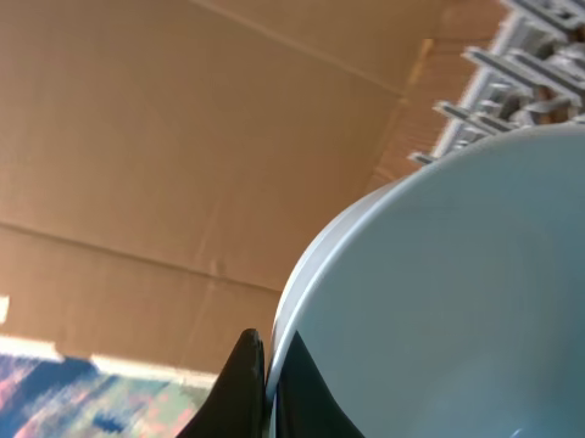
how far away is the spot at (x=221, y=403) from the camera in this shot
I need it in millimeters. About 60mm.
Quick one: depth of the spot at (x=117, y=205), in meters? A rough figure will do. 0.58m from the camera.
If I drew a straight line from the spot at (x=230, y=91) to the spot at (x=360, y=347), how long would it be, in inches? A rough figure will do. Roughly 20in.
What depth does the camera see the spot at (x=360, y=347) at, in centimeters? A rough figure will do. The camera is 12cm from the spot at (x=360, y=347).
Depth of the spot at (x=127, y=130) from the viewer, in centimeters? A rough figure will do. Close to 54cm.
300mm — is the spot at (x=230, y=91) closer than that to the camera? nope
